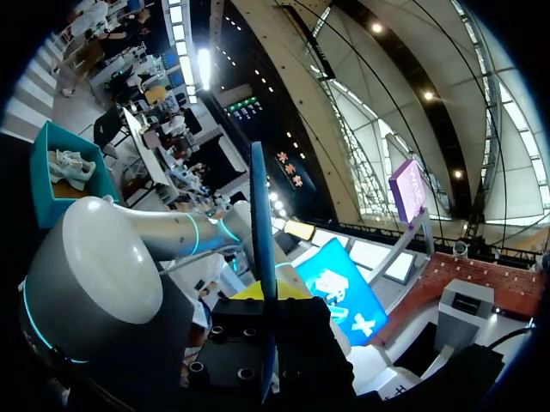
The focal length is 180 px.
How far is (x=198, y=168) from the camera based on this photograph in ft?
18.045

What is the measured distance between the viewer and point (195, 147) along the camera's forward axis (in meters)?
5.471

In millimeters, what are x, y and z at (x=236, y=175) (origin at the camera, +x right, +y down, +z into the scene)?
(-1261, -1202, 6125)

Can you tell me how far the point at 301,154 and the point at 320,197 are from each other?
1779 mm

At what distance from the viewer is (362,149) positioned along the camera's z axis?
500.3 cm

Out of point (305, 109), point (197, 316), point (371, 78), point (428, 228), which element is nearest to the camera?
point (197, 316)

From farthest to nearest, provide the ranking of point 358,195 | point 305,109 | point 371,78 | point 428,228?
point 358,195, point 305,109, point 371,78, point 428,228

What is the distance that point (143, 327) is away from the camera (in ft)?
1.349

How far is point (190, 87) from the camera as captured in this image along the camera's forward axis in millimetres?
5299

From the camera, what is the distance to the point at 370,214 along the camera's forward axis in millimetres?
5396

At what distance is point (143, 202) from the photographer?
2.094 meters

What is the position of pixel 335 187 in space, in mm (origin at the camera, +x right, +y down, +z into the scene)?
(2141, -783, 5972)

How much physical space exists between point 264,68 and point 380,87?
13.953 ft

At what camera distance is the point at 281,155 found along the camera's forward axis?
6.463 m

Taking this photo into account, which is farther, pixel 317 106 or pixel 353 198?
pixel 353 198

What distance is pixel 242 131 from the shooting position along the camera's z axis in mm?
6176

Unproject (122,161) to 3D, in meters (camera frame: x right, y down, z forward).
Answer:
(-2.691, -0.867, 2.328)

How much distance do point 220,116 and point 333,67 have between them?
4.409 metres

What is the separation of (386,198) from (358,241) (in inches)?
83.91

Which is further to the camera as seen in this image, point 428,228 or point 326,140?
point 326,140

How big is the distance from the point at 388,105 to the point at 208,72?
6361mm

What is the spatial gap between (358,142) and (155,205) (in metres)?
5.585
